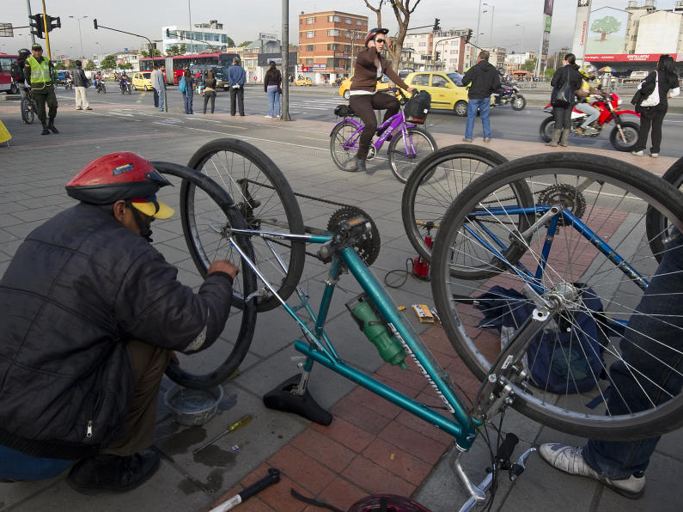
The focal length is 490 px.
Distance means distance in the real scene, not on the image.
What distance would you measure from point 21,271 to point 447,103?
19680 millimetres

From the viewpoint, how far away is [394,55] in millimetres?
18472

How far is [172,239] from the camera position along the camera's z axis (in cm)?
475

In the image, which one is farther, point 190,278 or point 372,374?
point 190,278

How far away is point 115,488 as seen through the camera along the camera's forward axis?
189 cm

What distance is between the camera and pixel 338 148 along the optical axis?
8.27 m

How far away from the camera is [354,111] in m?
7.18

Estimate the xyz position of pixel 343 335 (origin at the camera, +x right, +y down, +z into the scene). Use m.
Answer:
(0.01, 0.50, 3.11)

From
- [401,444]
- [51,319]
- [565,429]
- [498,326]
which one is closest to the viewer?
[51,319]

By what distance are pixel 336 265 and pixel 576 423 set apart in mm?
1086

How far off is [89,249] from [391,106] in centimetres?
602

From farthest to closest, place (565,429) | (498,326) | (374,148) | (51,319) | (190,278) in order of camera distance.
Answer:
(374,148) → (190,278) → (498,326) → (565,429) → (51,319)

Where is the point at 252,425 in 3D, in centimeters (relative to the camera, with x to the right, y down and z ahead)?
(-42, 80, 230)

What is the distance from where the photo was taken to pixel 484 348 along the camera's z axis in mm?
2952

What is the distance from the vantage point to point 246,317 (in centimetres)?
238

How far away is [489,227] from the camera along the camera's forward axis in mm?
3737

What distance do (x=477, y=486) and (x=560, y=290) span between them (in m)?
0.81

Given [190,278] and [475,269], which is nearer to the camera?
[475,269]

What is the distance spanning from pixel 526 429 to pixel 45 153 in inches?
385

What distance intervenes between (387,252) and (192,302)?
3.00 meters

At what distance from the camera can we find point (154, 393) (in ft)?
6.40

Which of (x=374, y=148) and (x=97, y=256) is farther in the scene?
(x=374, y=148)

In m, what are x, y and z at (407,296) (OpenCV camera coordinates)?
(0.50, 0.31, 3.66)
